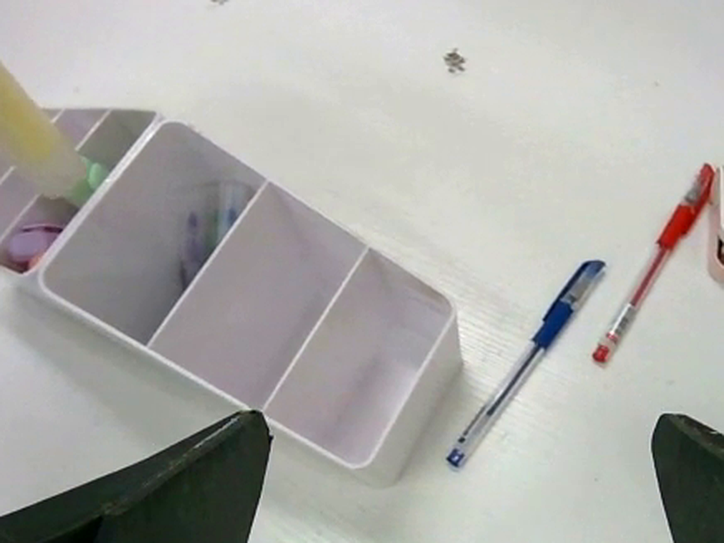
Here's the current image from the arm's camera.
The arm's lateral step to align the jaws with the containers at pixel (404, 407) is 24mm to the left.
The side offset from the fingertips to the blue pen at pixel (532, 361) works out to 42mm to the right.
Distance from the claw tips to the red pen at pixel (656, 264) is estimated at 275mm.
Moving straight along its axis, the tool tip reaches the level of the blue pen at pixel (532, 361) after 153mm.
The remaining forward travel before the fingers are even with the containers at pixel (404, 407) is 90mm.
